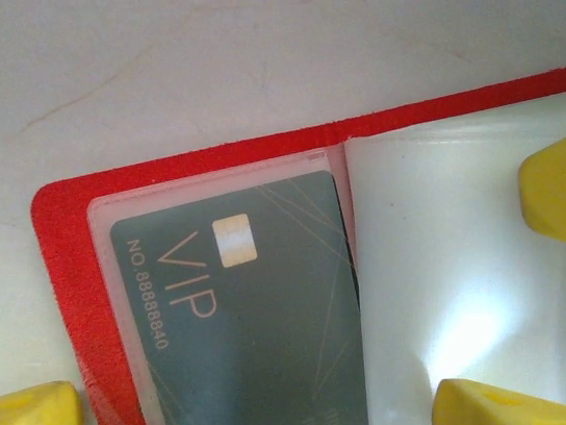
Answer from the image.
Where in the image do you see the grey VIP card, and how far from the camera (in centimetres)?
(x=249, y=354), 10.2 centimeters
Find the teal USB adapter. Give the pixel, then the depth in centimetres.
I don't see any teal USB adapter in this image.
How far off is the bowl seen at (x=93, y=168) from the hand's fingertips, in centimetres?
I can't spot any bowl.
